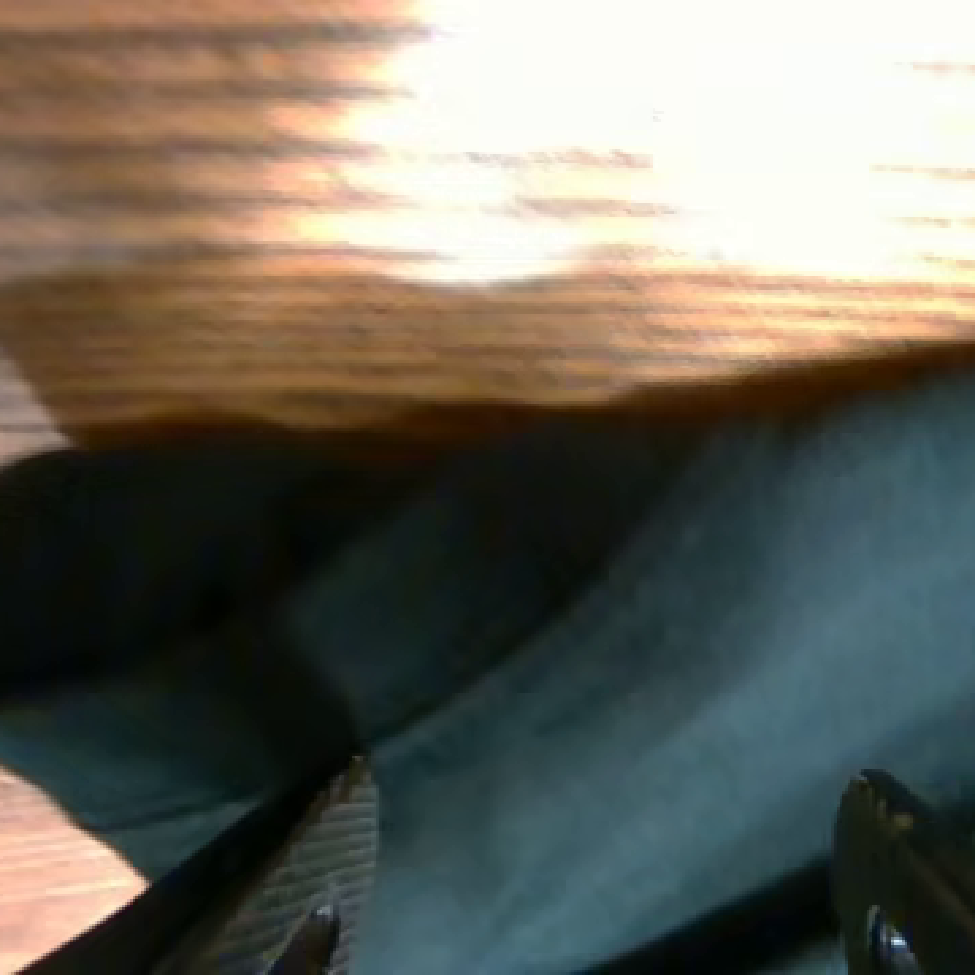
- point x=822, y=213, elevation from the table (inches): 0.0
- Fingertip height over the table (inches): 1.9
